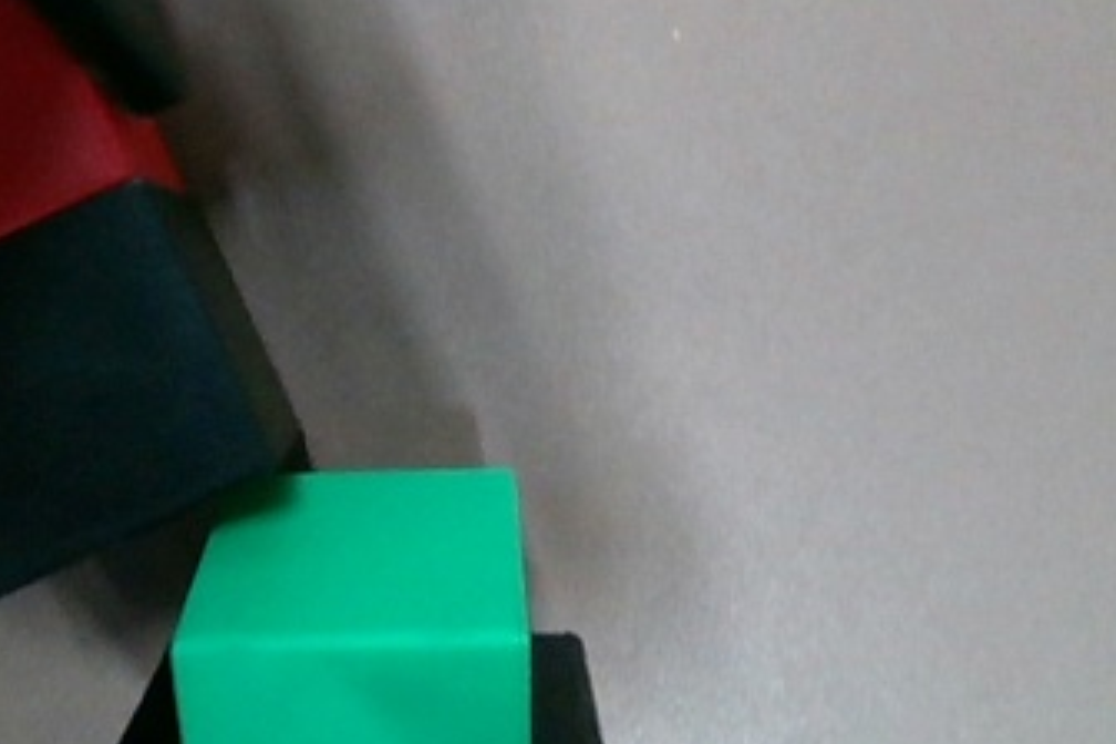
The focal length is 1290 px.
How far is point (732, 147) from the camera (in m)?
0.174
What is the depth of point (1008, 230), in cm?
17.6
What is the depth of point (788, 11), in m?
0.175
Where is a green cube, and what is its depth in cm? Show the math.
Location: (353, 659)
Edge pixels: (181, 703), (530, 693)
Size in the image = sqrt((530 - 181)^2 + (703 - 693)^2) = 349 px
True size: about 3.3 cm
Distance from the camera = focal length * true size / size in the image = 1290 * 3.3 / 349 = 12.2 cm
